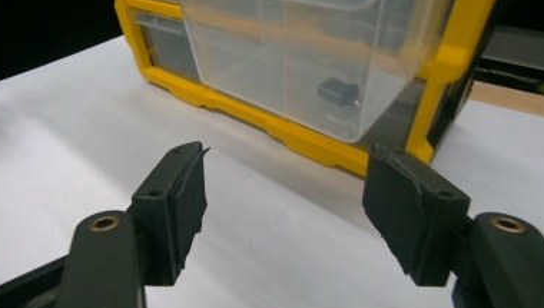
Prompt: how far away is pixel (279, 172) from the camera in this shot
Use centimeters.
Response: That's 30.3cm.

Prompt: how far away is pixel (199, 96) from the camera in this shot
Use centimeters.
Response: That's 37.9cm.

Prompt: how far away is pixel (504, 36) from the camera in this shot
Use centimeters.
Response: That's 142.2cm.

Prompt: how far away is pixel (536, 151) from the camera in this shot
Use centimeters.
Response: That's 31.4cm.

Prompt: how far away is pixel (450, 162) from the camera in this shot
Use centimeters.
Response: That's 30.6cm.

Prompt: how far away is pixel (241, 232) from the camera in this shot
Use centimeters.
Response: That's 25.2cm.

